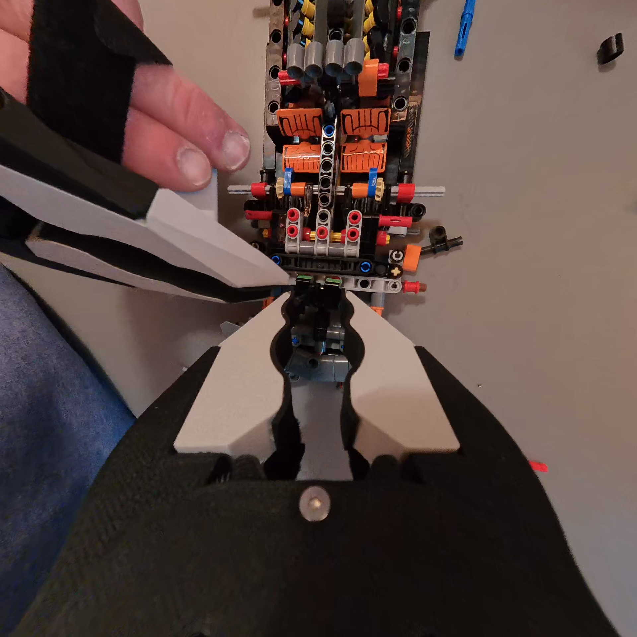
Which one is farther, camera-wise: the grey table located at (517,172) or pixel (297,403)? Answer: Pixel (297,403)
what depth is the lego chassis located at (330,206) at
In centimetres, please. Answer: 13.7cm
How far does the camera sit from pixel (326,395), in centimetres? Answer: 18.9cm
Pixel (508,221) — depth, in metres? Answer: 0.152m
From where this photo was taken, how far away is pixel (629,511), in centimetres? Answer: 16.1cm
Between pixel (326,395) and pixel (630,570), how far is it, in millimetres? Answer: 216mm
